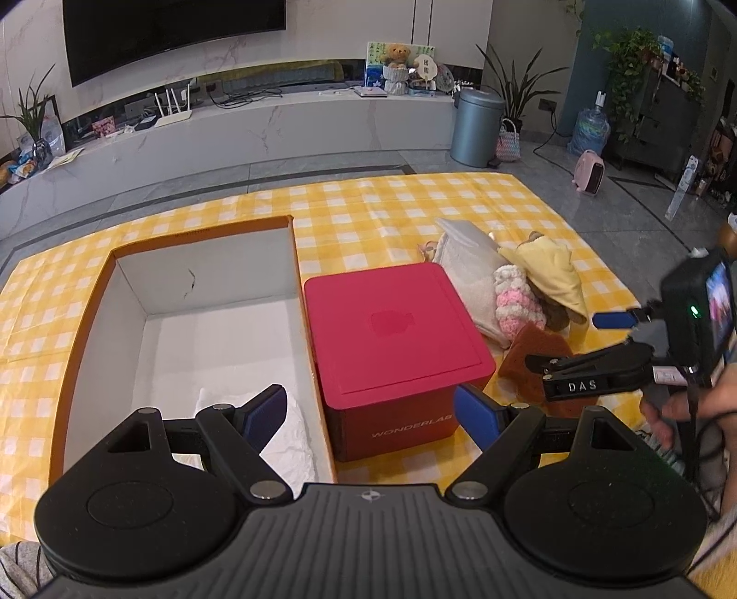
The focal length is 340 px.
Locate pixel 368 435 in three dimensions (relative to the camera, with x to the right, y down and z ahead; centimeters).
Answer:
(-0.1, 9.3, 24.2)

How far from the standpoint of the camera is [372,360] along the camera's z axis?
8.79 inches

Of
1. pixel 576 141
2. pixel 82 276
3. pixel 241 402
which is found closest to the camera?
pixel 241 402

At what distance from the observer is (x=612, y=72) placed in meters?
1.67

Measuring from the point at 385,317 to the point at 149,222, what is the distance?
538 mm

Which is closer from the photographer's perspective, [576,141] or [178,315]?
[178,315]

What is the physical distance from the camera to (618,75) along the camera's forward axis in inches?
64.38

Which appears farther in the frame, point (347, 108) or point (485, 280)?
point (347, 108)

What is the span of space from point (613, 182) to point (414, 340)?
251.5 cm

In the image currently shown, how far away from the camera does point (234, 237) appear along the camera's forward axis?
1.103ft

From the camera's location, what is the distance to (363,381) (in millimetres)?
212

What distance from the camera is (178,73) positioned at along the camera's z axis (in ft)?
4.29

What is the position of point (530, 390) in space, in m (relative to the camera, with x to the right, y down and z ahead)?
(0.164, 0.084, 0.318)

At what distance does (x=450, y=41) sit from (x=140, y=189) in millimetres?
1946

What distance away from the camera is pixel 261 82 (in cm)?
152.3

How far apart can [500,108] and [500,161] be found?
353 mm

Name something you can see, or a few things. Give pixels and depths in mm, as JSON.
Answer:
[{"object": "orange open box", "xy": [88, 318], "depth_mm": 239}, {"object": "long white counter", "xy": [254, 129], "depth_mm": 1484}, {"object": "closed red box", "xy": [392, 332], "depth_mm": 239}, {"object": "grey bin", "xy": [475, 127], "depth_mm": 1543}]

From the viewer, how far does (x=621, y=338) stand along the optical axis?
0.40m
